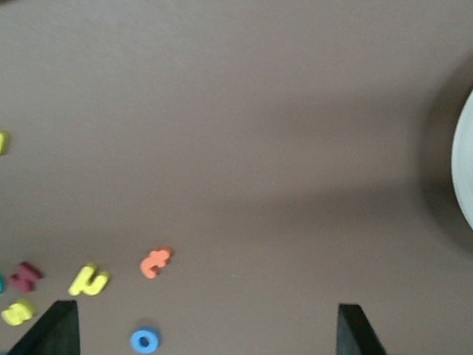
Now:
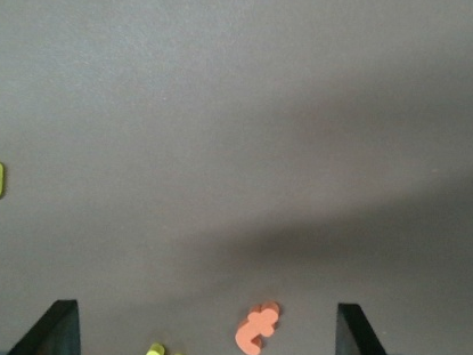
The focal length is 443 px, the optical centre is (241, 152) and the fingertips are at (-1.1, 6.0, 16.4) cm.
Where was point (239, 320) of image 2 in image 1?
[144, 254]
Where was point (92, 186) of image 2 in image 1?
[66, 156]
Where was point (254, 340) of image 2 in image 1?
[152, 268]
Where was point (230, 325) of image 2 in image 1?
[138, 257]
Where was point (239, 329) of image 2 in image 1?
[143, 260]
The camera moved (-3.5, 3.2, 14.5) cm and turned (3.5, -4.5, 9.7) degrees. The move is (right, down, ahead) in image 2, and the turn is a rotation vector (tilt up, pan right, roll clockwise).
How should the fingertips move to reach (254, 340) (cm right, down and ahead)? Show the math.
Match in image 1: (152, 268)
Lens distortion: small
With the camera's turn undone = (152, 268) rotated by (-3.5, 4.5, -9.7) degrees = (209, 306)
Parallax in x = 209 - 254 = -45 px
Pixels from centre = 209 - 241 = -32 px
Depth = (focal length × move right - pixels from centre × move ahead) / parallax = (443 × (-3.5) - (-32) × 14.5) / (-45) = (-1550.5 - (-464)) / (-45) = -1086.5 / (-45) = 24.1 cm
Right of the camera = (x - centre x) × depth / focal length = (254 - 241) × 24.1 / 443 = 0.7 cm
Down from the camera = (y - centre y) × depth / focal length = (340 - 152) × 24.1 / 443 = 10.2 cm
Offset = (right, down, depth) - fingertips = (0.7, 10.2, 24.1) - (-1.1, 6.0, 16.4) = (1.8, 4.2, 7.7) cm
Between the fingers? no
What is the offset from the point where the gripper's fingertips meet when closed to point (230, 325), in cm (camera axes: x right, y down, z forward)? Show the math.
Match in image 1: (138, 257)
Lens distortion: small
With the camera's turn undone = (138, 257) rotated by (-3.5, 4.5, -9.7) degrees = (194, 297)
Parallax in x = 194 - 230 = -36 px
Pixels from centre = 194 - 241 = -47 px
Depth = (focal length × move right - pixels from centre × move ahead) / parallax = (443 × (-3.5) - (-47) × 14.5) / (-36) = (-1550.5 - (-681.5)) / (-36) = -869 / (-36) = 24.1 cm
Right of the camera = (x - centre x) × depth / focal length = (230 - 241) × 24.1 / 443 = -0.6 cm
Down from the camera = (y - centre y) × depth / focal length = (325 - 152) × 24.1 / 443 = 9.4 cm
Offset = (right, down, depth) - fingertips = (-0.6, 9.4, 24.1) - (-1.1, 6.0, 16.4) = (0.5, 3.4, 7.7) cm
Between the fingers? no
